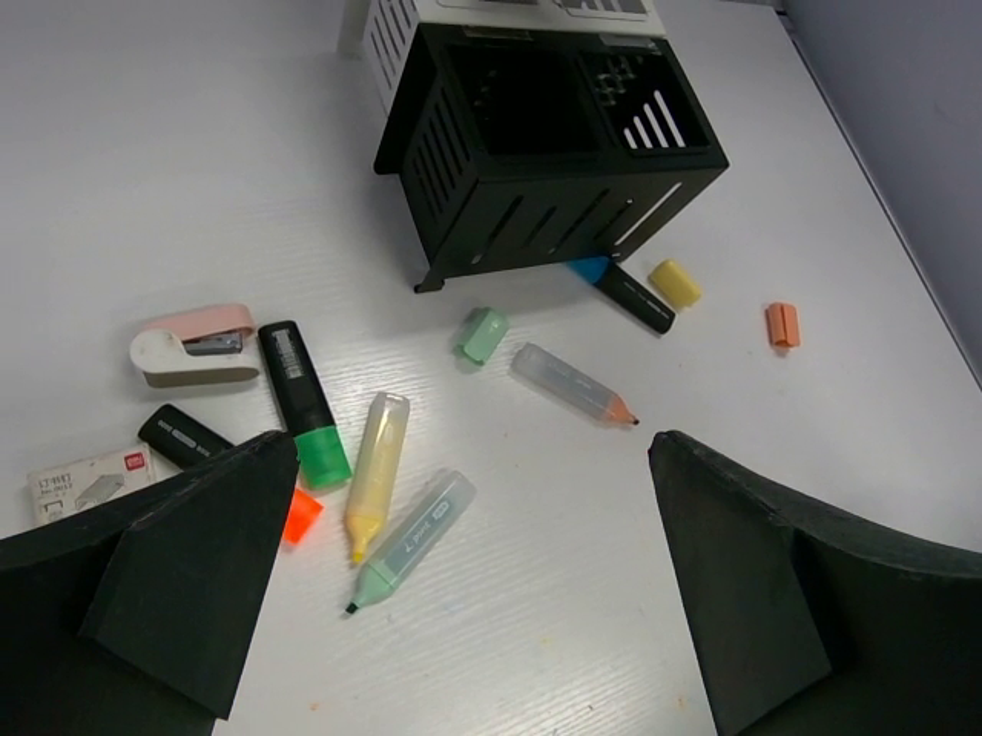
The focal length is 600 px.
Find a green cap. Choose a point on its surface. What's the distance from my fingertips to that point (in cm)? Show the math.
Where the fingertips would meet: at (471, 442), depth ~ 14.9 cm
Green cap: at (326, 466), depth ~ 34.3 cm
Ahead = object depth - fingertip depth = 34.3 - 14.9 = 19.4 cm
Right of the fingertips ~ -9.1 cm
Down from the fingertips ~ 3.5 cm
Straight-line distance = sqrt(ahead**2 + right**2 + down**2) = sqrt(19.4**2 + (-9.1)**2 + 3.5**2) = 21.7 cm
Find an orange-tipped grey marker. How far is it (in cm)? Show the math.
Pixel: (533, 364)
Opposite edges: (518, 354), (637, 423)
Size in pixels = sqrt((637 - 518)**2 + (423 - 354)**2) = 138 px
Real size ~ 10.3 cm
Depth = focal length * real size / size in pixels = 600 * 10.3 / 138 = 44.8 cm
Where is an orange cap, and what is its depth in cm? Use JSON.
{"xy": [304, 506], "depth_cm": 33.3}
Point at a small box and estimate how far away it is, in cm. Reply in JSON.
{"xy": [77, 486], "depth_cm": 29.4}
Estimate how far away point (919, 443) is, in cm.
57.4
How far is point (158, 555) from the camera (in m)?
0.091
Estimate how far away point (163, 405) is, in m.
0.327
